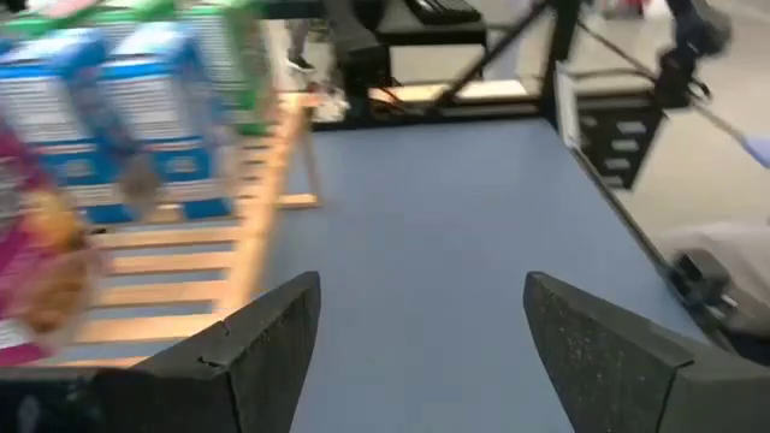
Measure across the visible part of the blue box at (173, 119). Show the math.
Actual size ≈ 13.3 cm
Edges: (137, 30), (214, 217)
Apparent size = √((214 − 137)² + (217 − 30)²) = 202 px
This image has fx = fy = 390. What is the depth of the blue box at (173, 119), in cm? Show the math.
Distance from the camera = focal length × actual size / apparent size = 390 × 13.3 / 202 = 25.7 cm
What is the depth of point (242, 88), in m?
0.36
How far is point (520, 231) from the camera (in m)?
0.52
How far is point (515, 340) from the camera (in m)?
0.40
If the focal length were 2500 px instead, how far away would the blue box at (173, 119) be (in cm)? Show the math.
Distance from the camera = focal length × actual size / apparent size = 2500 × 13.3 / 202 = 164.6 cm
